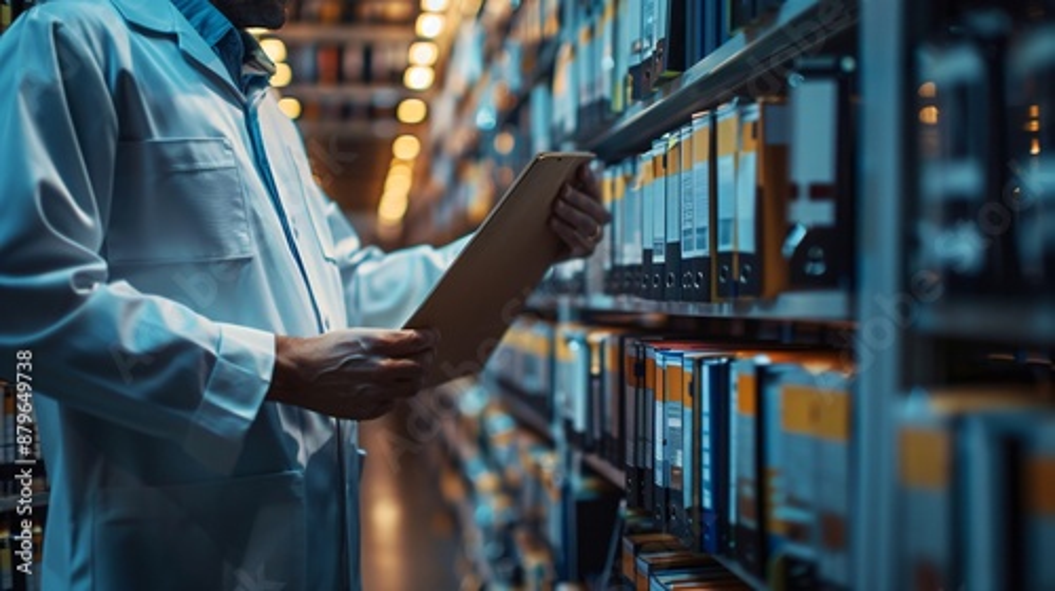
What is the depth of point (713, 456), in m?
1.51
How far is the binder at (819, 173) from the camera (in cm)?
130.1
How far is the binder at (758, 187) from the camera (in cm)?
139.0
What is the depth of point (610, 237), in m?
2.24
